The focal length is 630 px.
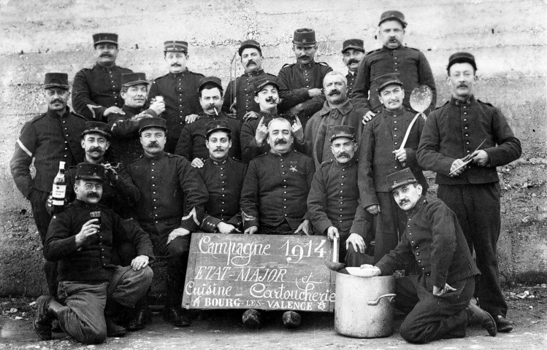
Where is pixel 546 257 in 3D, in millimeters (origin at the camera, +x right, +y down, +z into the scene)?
(3239, 974, 7438)

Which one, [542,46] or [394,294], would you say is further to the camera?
[542,46]

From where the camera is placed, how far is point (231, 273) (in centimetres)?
599

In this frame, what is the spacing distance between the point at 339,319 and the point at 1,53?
5926 millimetres

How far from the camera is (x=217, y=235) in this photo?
6117 millimetres

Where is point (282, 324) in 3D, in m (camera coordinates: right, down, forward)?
(0.08, 1.43, 6.00)

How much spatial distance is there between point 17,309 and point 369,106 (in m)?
4.64

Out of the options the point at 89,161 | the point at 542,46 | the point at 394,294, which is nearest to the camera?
the point at 394,294

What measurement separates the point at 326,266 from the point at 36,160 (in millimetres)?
3310

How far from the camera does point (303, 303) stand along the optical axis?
5793mm

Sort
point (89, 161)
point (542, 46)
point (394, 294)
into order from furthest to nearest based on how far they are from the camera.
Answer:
point (542, 46)
point (89, 161)
point (394, 294)

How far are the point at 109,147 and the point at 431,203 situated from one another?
11.4 ft

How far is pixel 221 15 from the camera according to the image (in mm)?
8242

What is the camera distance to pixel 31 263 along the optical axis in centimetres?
795

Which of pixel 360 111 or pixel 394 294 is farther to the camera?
pixel 360 111

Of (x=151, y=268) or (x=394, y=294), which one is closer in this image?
(x=394, y=294)

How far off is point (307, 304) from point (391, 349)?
1.05 meters

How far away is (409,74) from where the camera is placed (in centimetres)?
650

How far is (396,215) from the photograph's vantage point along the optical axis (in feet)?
19.6

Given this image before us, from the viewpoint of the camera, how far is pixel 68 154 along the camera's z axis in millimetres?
6742

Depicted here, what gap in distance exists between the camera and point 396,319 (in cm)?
600

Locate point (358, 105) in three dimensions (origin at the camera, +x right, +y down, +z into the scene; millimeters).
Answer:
(900, -735, 6605)

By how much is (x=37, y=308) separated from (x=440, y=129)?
3982 millimetres
